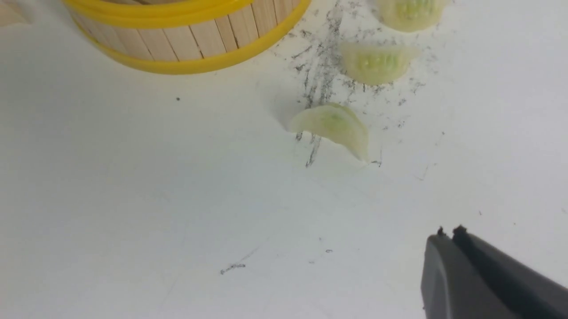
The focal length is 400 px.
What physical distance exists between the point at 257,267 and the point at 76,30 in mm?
278

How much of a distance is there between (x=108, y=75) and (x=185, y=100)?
2.98 inches

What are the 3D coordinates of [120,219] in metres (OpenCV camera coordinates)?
(-0.124, 0.037, 0.291)

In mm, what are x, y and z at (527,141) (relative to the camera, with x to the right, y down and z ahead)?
(166, -19, 286)

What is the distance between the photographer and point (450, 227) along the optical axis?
0.267 metres

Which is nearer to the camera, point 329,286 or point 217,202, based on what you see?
point 329,286

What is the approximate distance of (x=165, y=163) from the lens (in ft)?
1.000

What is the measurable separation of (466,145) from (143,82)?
259mm

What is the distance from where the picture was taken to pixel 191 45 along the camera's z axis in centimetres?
30.3

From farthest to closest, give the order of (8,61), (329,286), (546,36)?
(8,61) → (546,36) → (329,286)

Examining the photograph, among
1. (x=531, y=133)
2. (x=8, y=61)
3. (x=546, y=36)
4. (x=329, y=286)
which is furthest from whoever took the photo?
(x=8, y=61)

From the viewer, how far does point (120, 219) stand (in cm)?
29.1

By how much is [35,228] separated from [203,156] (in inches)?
5.16

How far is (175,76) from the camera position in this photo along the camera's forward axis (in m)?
0.336

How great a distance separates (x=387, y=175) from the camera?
0.934ft

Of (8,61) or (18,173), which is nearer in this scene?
(18,173)

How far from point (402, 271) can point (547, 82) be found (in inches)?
7.23

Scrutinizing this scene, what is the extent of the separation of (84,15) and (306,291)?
0.251 meters

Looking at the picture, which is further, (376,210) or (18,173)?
(18,173)

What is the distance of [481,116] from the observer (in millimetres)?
296

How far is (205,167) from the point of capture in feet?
0.986

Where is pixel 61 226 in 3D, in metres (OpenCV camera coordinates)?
(-0.168, 0.043, 0.293)

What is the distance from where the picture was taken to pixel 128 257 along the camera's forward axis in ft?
0.916
